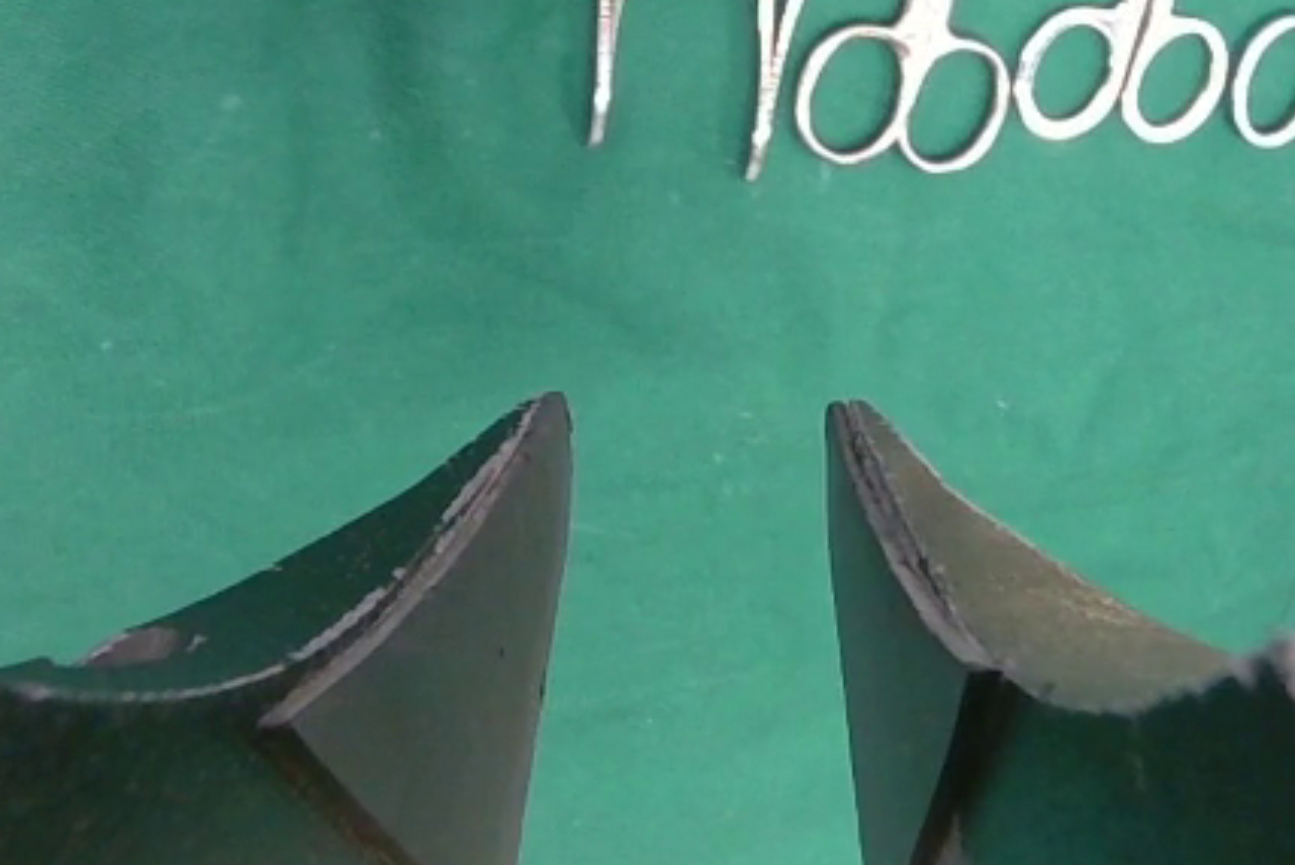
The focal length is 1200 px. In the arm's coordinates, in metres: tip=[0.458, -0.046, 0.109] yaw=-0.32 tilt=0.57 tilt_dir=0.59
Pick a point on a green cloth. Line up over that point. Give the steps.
Green cloth: pixel (192, 195)
Going straight down, the gripper lands at: (548, 180)
Offset right in the image ≈ -0.061 m
Offset up in the image ≈ 0.006 m
Image right, in the arm's axes = (cos(yaw), sin(yaw)) = (cos(-0.32), sin(-0.32)) = (0.949, -0.315)
Image up, in the arm's axes = (-sin(yaw), cos(yaw)) = (0.315, 0.949)
Move = offset right · image right + offset up · image up = -0.061 · (0.949, -0.315) + 0.006 · (0.315, 0.949) = (-0.056, 0.025) m
New position = tip + move = (0.458, -0.046) + (-0.056, 0.025) = (0.402, -0.021) m
Distance to move = √((-0.056)² + 0.025²) = 0.061 m
Lined up to begin with (within 0.02 m)? 0.061 ≥ 0.02, so no
